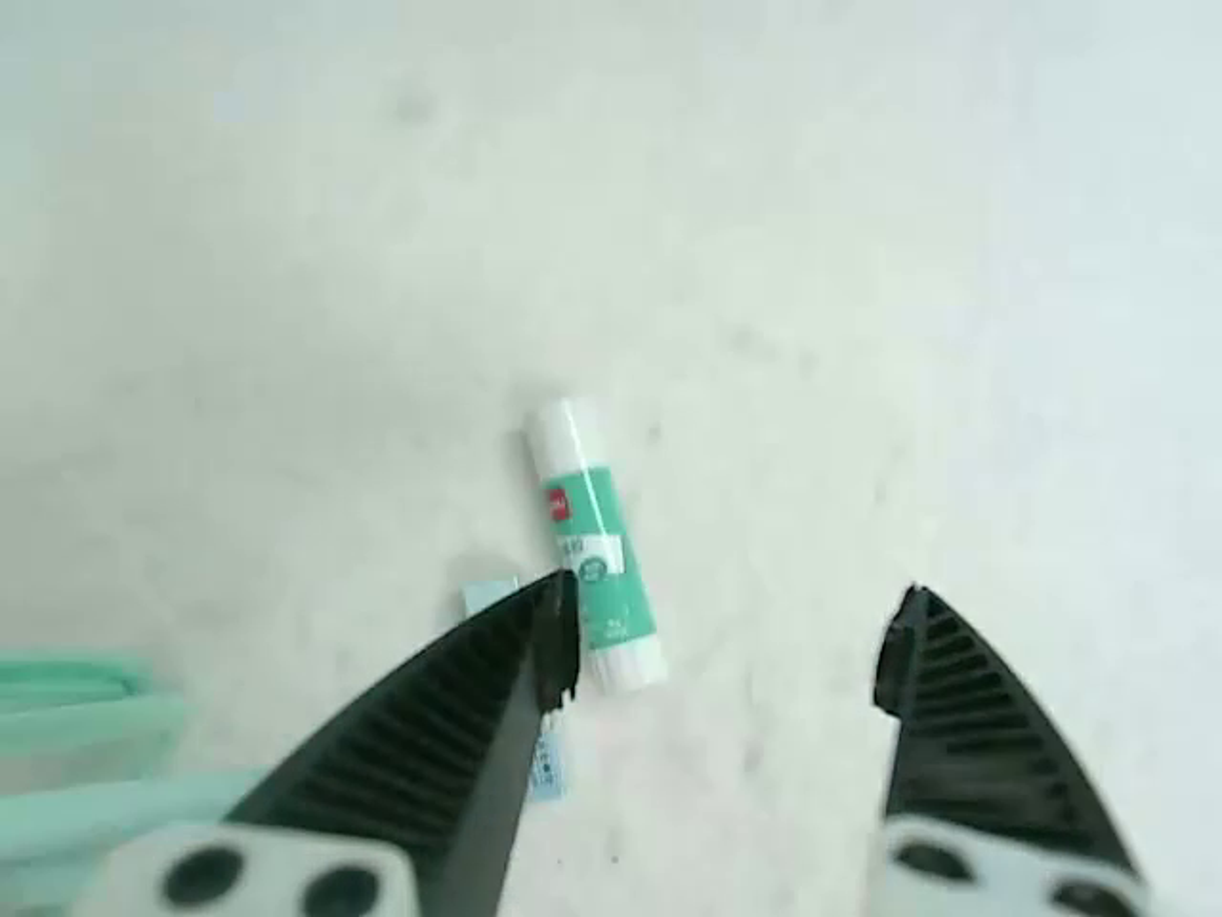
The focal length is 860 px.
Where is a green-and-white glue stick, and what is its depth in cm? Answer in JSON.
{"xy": [562, 430], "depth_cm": 27.1}
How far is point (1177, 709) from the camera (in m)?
0.289
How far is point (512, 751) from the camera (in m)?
0.106
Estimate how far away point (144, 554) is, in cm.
27.3
